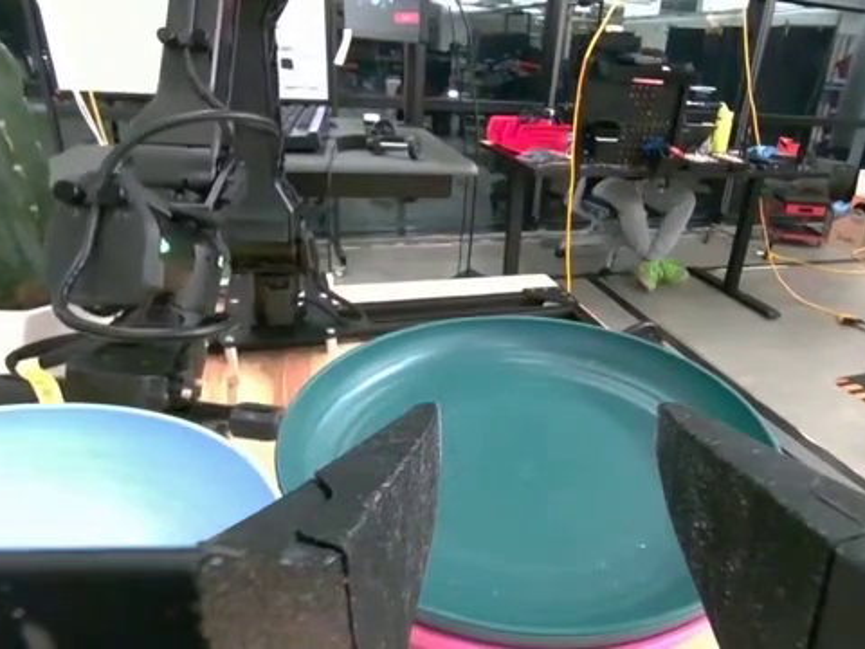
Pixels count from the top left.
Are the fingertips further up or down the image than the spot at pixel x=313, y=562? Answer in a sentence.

In the image, the fingertips appear further up.

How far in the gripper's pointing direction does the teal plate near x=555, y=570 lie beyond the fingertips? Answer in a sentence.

Ignoring sideways offset, the teal plate near x=555, y=570 is ahead of the fingertips along the gripper's pointing direction by 2.6 in.

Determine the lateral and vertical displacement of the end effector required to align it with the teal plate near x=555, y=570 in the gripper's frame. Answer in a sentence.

To line the gripper up with the teal plate near x=555, y=570 in its own frame, it should move 0.3 in to the right and 3.8 in down.

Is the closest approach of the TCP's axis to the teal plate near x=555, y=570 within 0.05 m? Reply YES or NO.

NO

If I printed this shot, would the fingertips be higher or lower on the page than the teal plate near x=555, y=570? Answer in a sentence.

The fingertips are higher in the shot.

